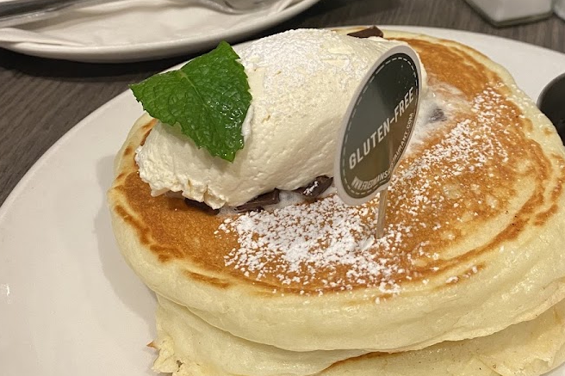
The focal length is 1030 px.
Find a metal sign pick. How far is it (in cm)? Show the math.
Position in the image: (377, 129)
Endpoints: (357, 204), (402, 45)
Size in pixels = √((402 - 357)² + (204 - 45)²) = 165 px
Physical size ≈ 5.2 cm
Distance from the camera = focal length · physical size / size in pixels = 1030 · 5.2 / 165 = 32.5 cm
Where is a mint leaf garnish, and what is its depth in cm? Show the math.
Position in the image: (202, 101)
Endpoints: (131, 85), (245, 117)
Size in pixels = √((245 - 131)² + (117 - 85)²) = 118 px
Physical size ≈ 3.9 cm
Distance from the camera = focal length · physical size / size in pixels = 1030 · 3.9 / 118 = 34.0 cm
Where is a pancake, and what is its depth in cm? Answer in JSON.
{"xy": [366, 288], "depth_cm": 32.2}
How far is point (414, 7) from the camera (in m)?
0.531
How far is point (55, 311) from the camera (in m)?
0.341
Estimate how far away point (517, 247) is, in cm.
33.7
